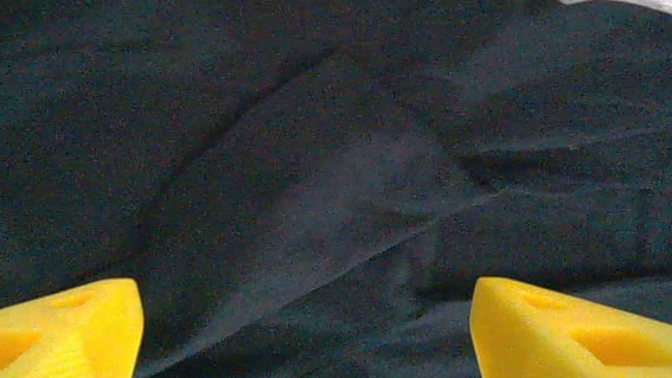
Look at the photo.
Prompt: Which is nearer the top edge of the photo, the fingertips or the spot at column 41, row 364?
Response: The fingertips are closer to the top edge than the spot at column 41, row 364.

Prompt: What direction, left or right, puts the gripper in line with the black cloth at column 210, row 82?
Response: For the black cloth at column 210, row 82, it's left.

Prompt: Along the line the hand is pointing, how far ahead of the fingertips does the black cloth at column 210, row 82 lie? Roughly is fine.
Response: 122 mm more.

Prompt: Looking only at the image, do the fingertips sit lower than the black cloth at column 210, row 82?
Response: Yes.

